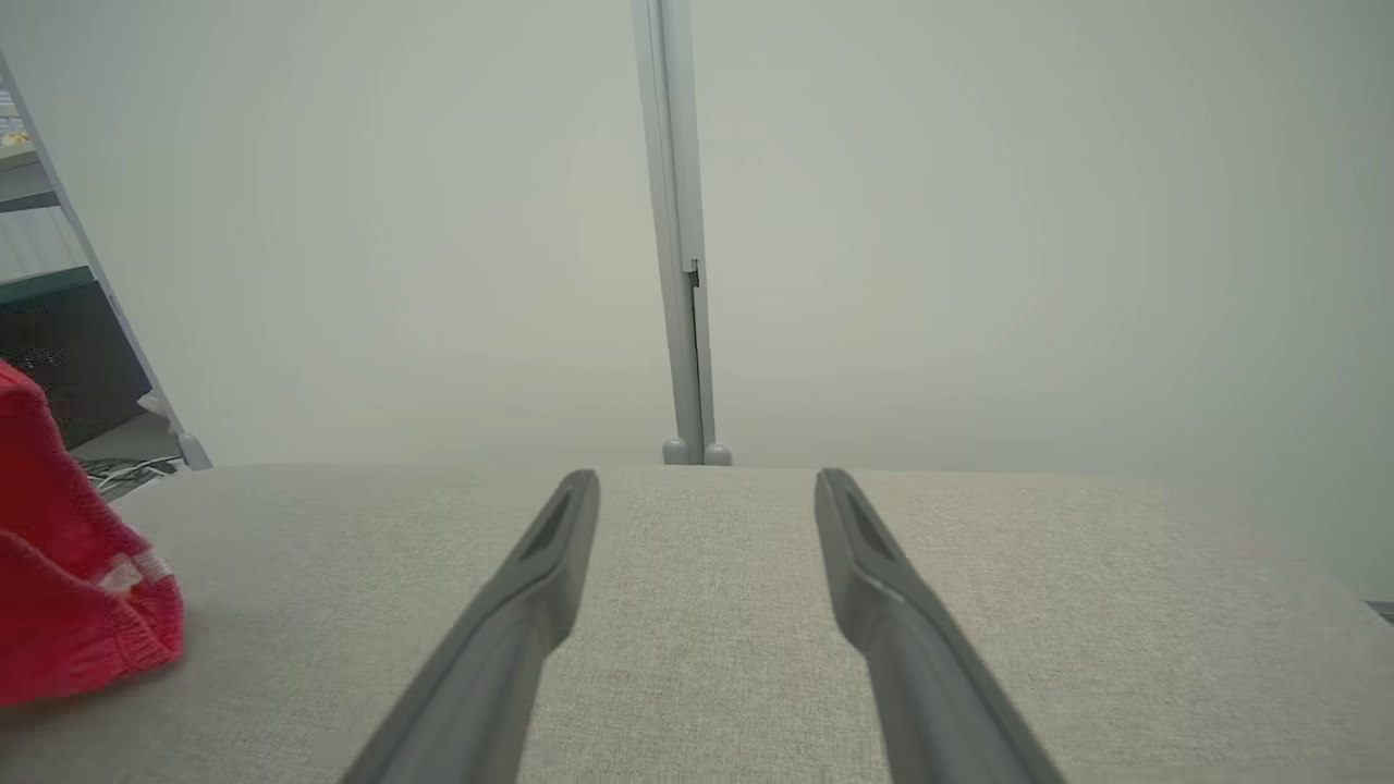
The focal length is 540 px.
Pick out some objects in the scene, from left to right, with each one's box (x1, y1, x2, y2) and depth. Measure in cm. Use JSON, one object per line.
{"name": "white partition panel", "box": [0, 0, 675, 465], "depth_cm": 76.8}
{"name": "white partition panel", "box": [692, 0, 1394, 598], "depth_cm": 56.3}

